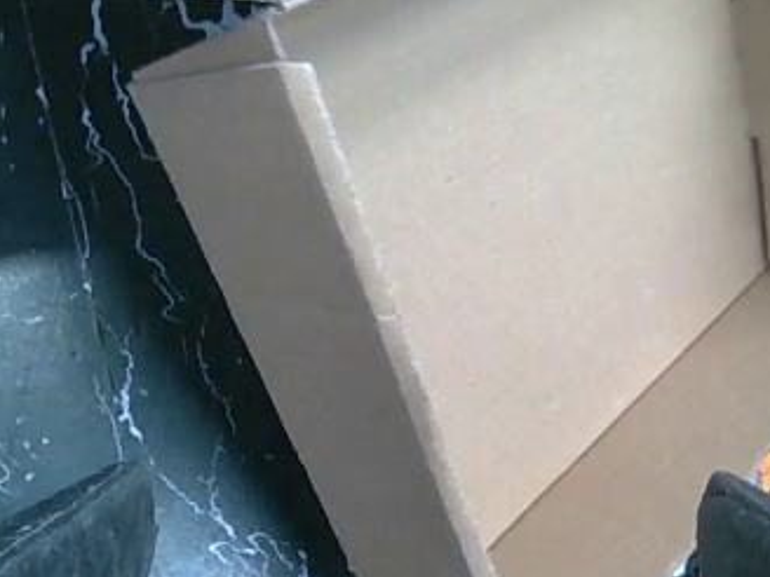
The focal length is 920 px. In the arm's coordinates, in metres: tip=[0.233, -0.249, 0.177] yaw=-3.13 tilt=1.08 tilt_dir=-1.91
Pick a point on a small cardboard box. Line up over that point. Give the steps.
Small cardboard box: at (545, 193)
Going straight down, the gripper lands at: (147, 483)
Offset right in the image ≈ 0.112 m
Offset up in the image ≈ 0.097 m
Image right, in the arm's axes = (cos(yaw), sin(yaw)) = (cos(-3.13), sin(-3.13)) = (-1.000, -0.012)
Image up, in the arm's axes = (-sin(yaw), cos(yaw)) = (0.012, -1.000)
Move = offset right · image right + offset up · image up = 0.112 · (-1.000, -0.012) + 0.097 · (0.012, -1.000) = (-0.111, -0.098) m
Goal = tip + move = (0.233, -0.249) + (-0.111, -0.098) = (0.122, -0.347) m
Length of the move = √((-0.111)² + (-0.098)²) = 0.148 m
Lined up before moving (within 0.02 m)? 0.148 ≥ 0.02, so no
